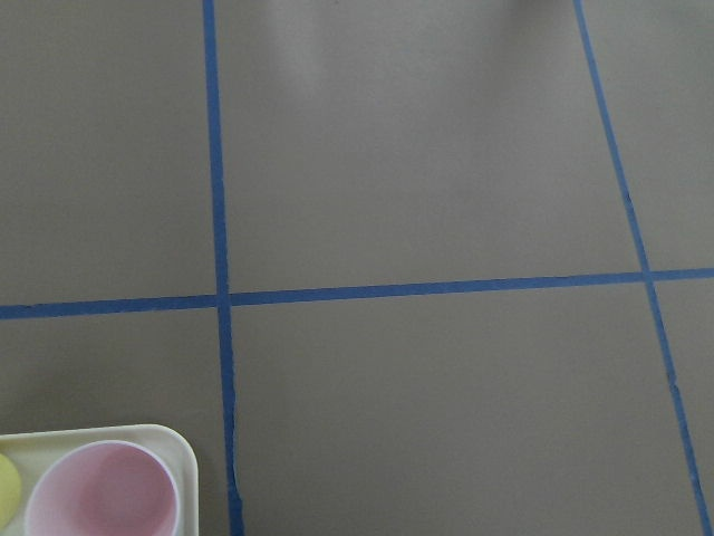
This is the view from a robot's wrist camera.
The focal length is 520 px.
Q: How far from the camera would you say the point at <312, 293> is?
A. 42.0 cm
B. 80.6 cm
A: A.
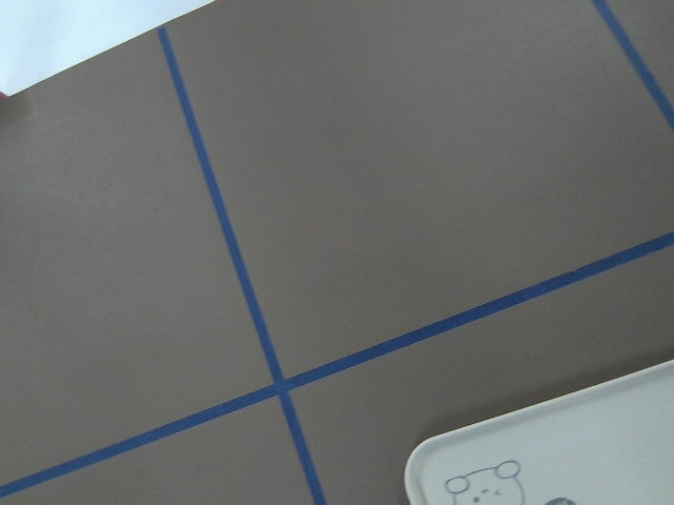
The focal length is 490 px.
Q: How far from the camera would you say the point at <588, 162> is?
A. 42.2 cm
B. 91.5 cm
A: A.
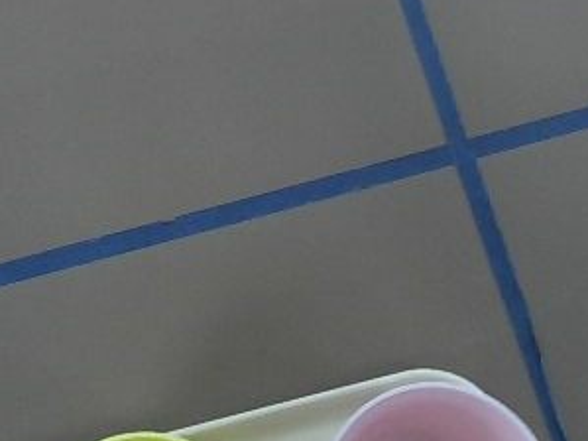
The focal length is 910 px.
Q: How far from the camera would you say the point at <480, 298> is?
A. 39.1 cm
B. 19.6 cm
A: A.
